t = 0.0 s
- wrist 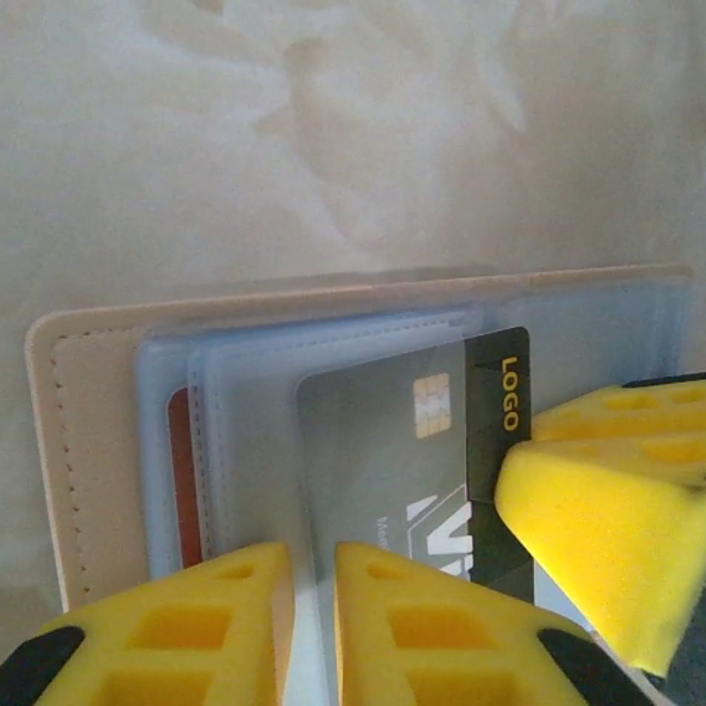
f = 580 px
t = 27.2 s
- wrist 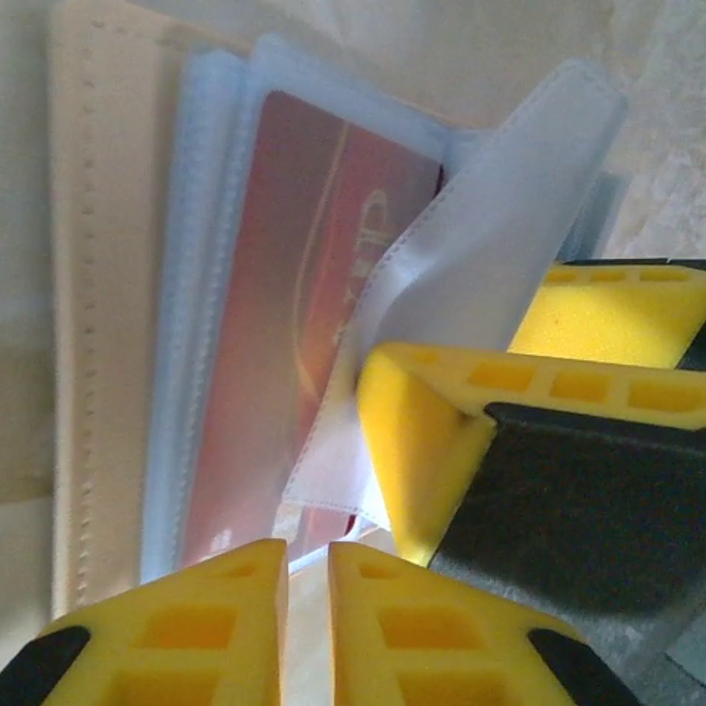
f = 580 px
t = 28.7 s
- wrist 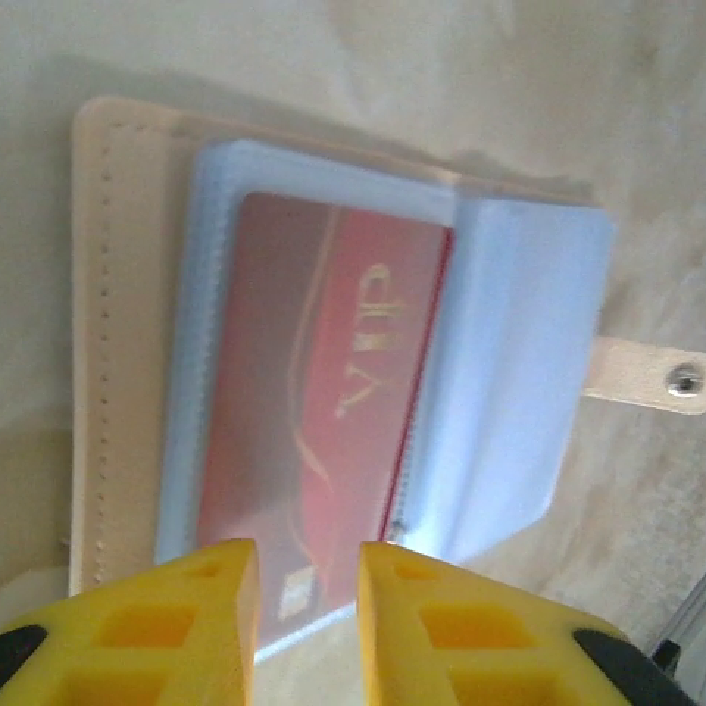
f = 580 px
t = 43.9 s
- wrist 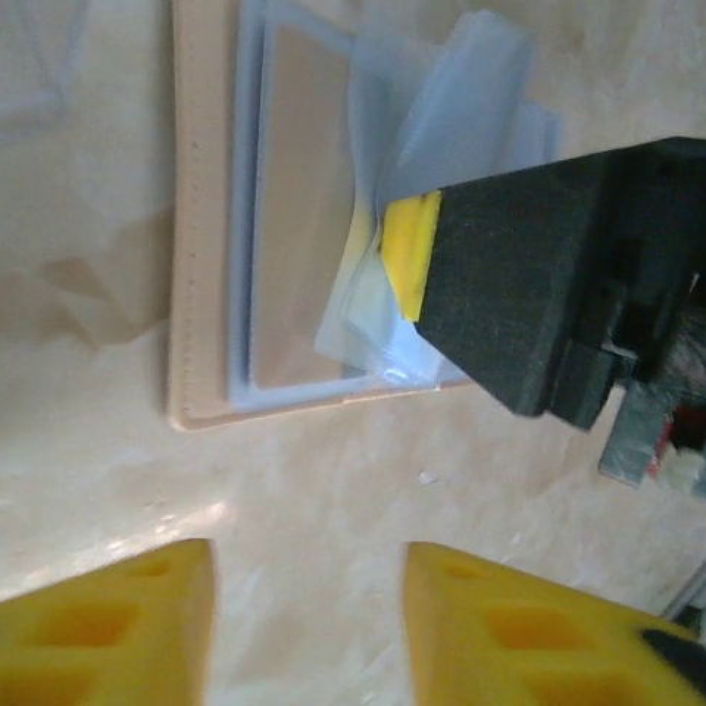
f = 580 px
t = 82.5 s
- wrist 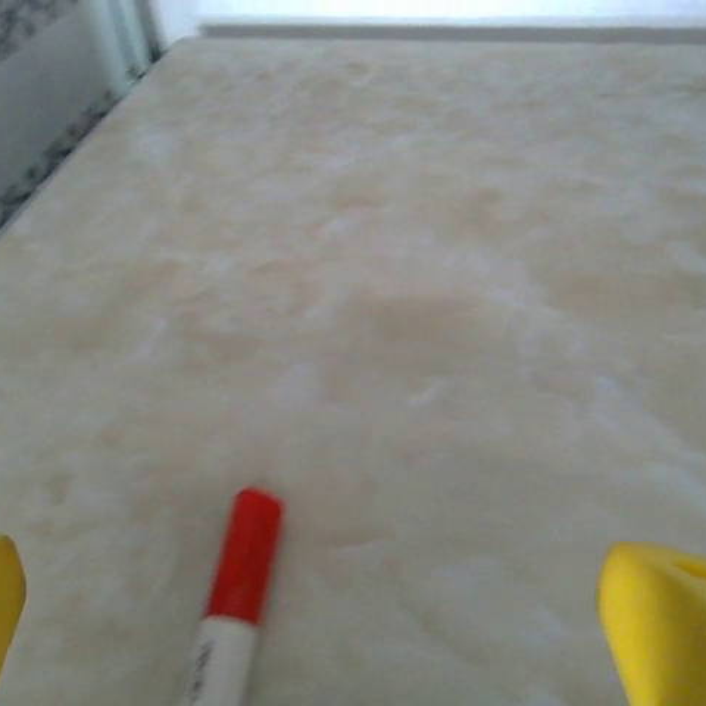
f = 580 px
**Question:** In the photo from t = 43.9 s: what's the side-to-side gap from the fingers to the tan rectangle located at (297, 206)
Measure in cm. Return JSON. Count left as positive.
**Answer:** {"left_cm": 0.3}

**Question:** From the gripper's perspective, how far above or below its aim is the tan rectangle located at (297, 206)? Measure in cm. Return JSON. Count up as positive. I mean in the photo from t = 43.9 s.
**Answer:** {"up_cm": 4.2}

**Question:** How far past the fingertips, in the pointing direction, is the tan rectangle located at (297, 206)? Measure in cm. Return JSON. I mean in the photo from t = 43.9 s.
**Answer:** {"result_cm": 8.0}

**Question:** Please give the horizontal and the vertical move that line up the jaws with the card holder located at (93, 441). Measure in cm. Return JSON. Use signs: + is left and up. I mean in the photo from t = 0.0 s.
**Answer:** {"left_cm": 3.2, "up_cm": 2.3}

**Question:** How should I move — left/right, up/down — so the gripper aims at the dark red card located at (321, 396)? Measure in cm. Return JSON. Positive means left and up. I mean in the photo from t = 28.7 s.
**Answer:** {"left_cm": -0.2, "up_cm": 1.9}

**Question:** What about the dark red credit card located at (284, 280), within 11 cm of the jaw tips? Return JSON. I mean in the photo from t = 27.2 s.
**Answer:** {"result": true}

